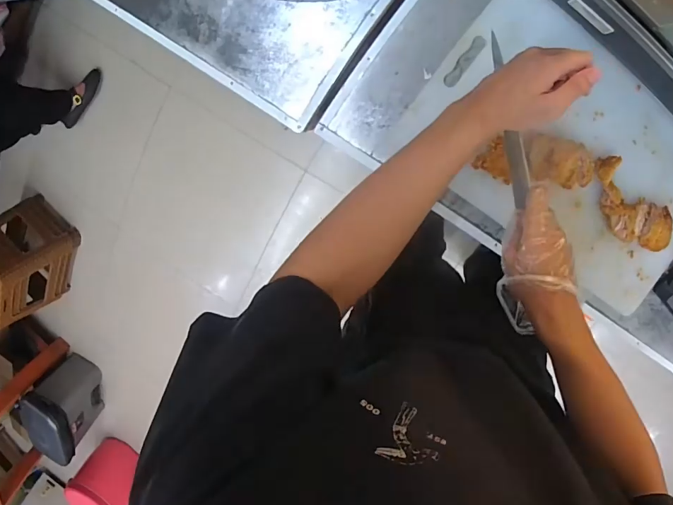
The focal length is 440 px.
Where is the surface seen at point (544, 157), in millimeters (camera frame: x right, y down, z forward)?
(255, -119, 489)

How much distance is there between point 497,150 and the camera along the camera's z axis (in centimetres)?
49.5

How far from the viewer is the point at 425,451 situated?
0.286 metres

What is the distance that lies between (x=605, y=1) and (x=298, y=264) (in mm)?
404

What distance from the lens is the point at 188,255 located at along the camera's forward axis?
1478 mm

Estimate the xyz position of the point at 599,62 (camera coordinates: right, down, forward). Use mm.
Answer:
(326, -248, 446)

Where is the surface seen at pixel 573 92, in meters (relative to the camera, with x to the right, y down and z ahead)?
(0.216, -0.152, 0.345)

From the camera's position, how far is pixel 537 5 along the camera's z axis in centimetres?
43.2

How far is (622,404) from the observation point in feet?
1.120

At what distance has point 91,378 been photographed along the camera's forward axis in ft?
6.247

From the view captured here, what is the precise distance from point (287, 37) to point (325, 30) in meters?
0.051

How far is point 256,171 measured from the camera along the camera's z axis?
1428 mm

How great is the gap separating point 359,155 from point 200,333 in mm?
311

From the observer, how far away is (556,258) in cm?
40.8

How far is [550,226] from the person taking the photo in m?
0.416
